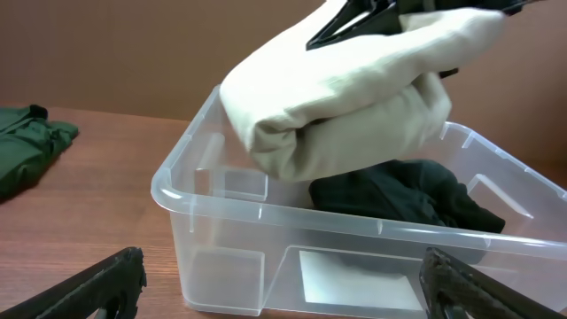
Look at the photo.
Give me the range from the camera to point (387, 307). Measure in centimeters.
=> 27.3
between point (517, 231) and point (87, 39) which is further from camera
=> point (87, 39)
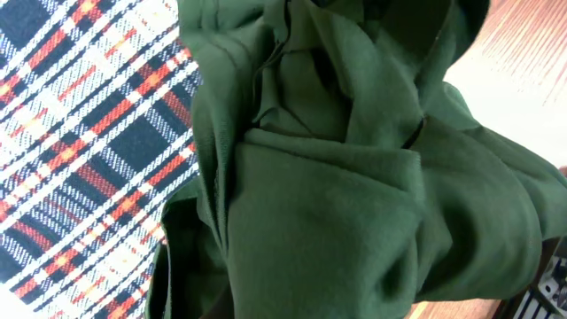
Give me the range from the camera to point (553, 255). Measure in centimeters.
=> 34.8
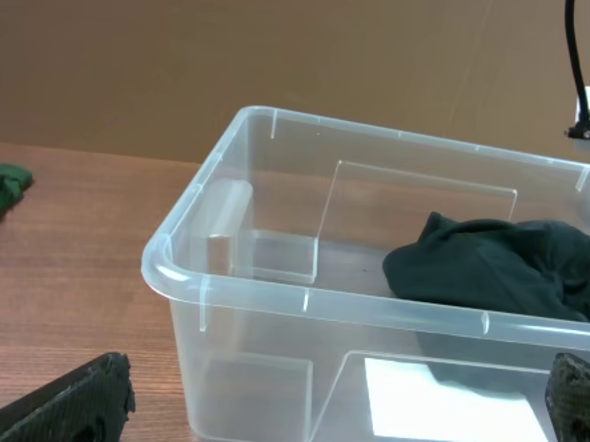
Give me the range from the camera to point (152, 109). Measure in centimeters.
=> 57.4
